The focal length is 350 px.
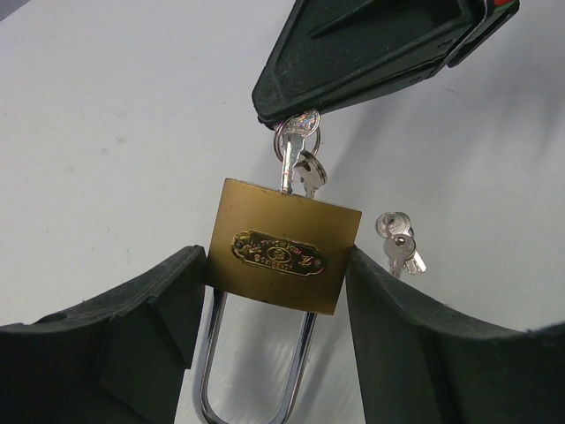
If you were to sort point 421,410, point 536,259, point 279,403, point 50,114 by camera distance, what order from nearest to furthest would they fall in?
point 421,410, point 279,403, point 536,259, point 50,114

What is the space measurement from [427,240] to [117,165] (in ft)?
0.811

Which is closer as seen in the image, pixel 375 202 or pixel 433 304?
pixel 433 304

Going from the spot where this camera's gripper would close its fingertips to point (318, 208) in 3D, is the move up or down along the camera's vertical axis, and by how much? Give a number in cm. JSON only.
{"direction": "up", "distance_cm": 1.9}

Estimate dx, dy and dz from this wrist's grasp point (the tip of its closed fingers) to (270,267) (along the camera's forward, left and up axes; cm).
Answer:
(-1.0, 0.2, -0.5)

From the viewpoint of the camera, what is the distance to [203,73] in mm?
326

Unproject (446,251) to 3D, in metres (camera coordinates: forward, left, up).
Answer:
(0.224, -0.104, -0.023)

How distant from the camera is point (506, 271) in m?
0.214

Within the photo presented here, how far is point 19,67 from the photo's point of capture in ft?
1.178

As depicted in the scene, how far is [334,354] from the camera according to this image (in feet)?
0.664

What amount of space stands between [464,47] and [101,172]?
269 mm

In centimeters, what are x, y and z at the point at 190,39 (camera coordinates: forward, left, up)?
(35.2, 9.9, 18.1)

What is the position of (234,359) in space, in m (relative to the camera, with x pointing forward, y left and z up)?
(0.207, 0.031, -0.086)

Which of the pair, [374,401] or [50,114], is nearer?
[374,401]

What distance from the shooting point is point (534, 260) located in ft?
0.706

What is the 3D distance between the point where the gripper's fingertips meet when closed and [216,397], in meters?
0.108

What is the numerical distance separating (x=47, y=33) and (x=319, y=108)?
40.3 centimetres

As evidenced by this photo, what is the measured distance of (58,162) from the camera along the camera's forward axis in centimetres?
29.3

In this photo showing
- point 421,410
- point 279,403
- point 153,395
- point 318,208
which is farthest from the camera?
point 279,403

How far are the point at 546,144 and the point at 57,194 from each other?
38.0cm

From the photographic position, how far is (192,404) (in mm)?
199

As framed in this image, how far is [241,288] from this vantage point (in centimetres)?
14.2

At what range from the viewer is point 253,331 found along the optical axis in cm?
21.3

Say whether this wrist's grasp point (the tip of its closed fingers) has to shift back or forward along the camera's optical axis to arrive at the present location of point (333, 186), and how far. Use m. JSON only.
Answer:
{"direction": "forward", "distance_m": 0.105}

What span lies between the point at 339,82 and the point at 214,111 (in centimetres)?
19.5

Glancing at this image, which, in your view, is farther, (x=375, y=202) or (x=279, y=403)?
(x=375, y=202)

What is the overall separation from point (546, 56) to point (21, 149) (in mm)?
464
